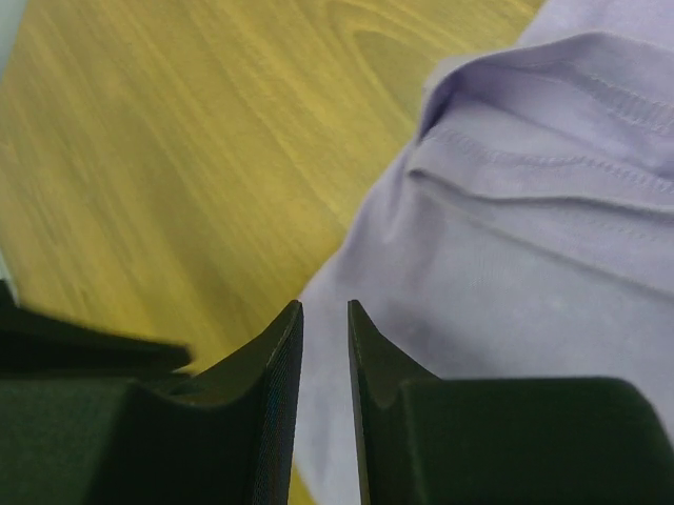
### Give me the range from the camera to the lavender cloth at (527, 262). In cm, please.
14.2 centimeters

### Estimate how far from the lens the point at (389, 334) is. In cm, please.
16.9 centimeters

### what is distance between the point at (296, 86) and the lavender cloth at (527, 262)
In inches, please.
5.3 inches

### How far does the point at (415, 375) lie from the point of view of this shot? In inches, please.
3.2 inches

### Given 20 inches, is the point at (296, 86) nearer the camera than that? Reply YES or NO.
YES

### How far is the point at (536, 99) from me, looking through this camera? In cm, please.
13.7 centimeters

